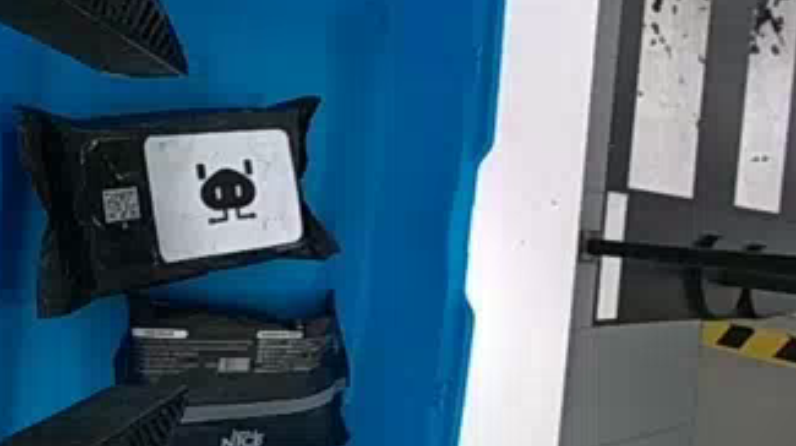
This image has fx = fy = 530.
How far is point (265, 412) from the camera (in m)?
0.270
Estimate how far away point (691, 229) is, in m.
1.940
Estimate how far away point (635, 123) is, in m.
1.724
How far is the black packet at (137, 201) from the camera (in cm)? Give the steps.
True span ≈ 10.9 cm
Endpoints: (48, 211), (299, 184)
Span in pixels = √((299 - 48)² + (211 - 184)²) = 252 px
Distance from the camera = focal length × true span / span in pixels = 530 × 10.9 / 252 = 22.9 cm
